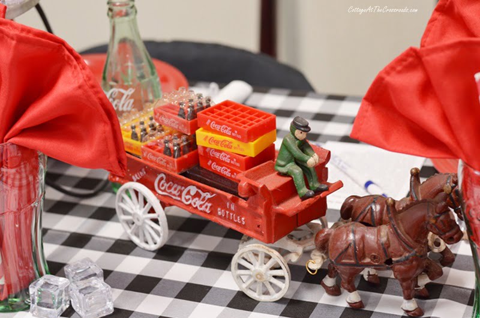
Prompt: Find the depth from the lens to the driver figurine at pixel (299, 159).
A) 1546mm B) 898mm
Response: B)

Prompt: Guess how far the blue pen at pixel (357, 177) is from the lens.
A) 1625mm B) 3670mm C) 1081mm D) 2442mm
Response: C)

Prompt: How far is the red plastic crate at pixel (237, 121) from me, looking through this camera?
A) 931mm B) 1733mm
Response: A)

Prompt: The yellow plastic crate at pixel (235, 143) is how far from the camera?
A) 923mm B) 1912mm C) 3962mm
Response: A)

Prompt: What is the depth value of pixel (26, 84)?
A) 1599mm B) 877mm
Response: B)

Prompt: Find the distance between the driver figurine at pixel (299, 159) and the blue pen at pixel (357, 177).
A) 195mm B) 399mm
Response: A)

